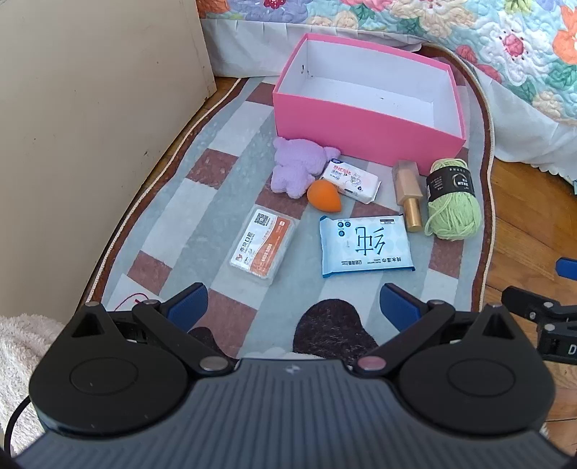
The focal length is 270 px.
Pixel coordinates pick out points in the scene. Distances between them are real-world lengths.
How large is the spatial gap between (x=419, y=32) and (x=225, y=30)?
0.384m

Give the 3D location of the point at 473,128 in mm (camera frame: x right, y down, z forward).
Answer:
(363, -189, 423)

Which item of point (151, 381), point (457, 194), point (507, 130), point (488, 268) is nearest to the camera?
point (151, 381)

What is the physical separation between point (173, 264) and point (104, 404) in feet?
1.117

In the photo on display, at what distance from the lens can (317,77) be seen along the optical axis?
0.507 m

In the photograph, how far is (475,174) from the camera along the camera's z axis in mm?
416

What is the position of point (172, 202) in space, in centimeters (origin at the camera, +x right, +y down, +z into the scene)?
(-18.7, -3.3, 39.6)

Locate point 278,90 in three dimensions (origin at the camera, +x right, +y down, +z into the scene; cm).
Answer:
(-1.8, -19.6, 36.6)

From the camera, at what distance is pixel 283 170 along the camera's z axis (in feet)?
1.238

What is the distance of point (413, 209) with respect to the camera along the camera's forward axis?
359 mm

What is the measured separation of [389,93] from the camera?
19.04 inches

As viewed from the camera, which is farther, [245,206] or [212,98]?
[212,98]

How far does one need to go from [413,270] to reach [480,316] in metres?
0.291

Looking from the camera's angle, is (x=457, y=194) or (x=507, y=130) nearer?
(x=457, y=194)

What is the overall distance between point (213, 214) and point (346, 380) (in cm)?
35.9

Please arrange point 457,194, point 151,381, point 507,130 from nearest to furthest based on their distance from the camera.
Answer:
point 151,381
point 457,194
point 507,130

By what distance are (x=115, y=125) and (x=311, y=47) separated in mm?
376

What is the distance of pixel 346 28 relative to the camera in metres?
0.434

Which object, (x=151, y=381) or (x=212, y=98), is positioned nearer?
(x=151, y=381)

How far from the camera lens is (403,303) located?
10.9 centimetres

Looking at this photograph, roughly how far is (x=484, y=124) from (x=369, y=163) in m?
0.267

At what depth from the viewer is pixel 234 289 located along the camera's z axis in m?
0.340

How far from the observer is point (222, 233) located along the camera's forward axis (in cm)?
37.3
